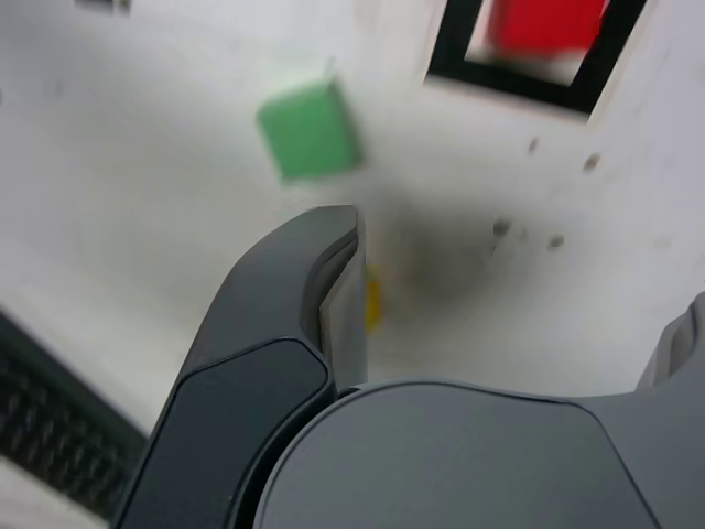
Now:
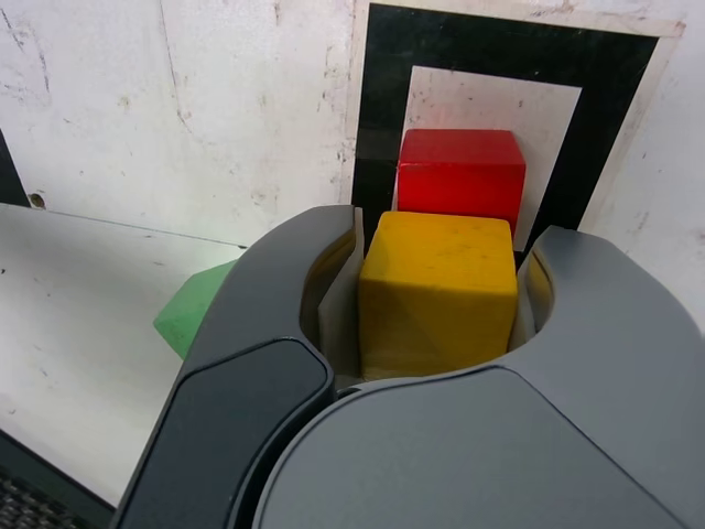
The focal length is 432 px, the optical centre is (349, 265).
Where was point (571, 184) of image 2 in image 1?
[612, 20]
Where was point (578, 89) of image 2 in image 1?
out of view
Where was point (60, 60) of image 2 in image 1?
out of view
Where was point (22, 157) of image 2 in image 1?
out of view
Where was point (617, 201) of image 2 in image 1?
[644, 38]
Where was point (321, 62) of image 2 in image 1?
out of view
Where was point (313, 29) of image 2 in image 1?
out of view
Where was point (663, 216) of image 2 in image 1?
[676, 54]
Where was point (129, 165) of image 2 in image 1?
out of view
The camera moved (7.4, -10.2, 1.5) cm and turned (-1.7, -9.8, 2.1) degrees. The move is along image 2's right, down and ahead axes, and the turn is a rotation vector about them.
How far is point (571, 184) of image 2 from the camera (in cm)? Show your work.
Same point in image 1: (612, 20)
Lens distortion: small
With the camera's turn undone = (612, 20) rotated by (1.7, 9.8, -2.1) degrees = (722, -44)
Parallax in y = -44 - 184 = -228 px
Pixels from centre = -44 - 265 = -309 px
Depth = (focal length × move down - pixels from centre × move ahead) / parallax = (432 × (-10.2) - (-309) × 1.5) / (-228) = (-4406.4 - (-463.5)) / (-228) = -3942.9 / (-228) = 17.3 cm
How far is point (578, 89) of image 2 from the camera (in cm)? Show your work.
Same point in image 1: out of view, so can't triangulate
Estimated depth ≈ 15.2 cm
